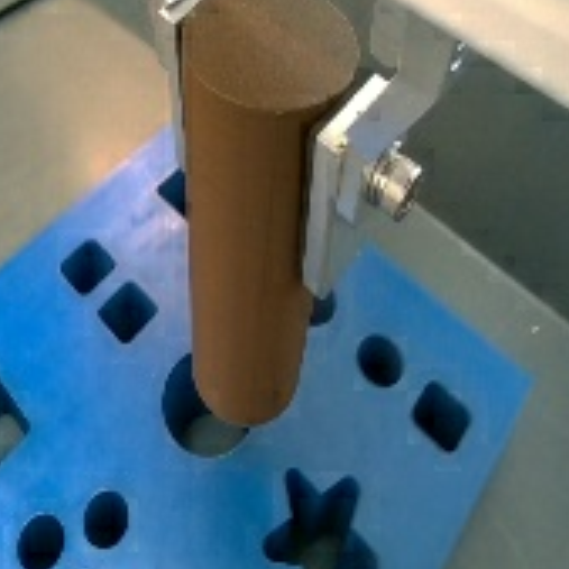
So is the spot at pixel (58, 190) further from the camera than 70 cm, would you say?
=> No.
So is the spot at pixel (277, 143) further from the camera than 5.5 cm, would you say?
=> Yes.
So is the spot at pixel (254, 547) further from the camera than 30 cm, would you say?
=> No.
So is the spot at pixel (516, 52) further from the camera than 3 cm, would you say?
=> Yes.
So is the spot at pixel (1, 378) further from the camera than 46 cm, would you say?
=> No.
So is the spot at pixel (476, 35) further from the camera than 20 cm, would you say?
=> No.
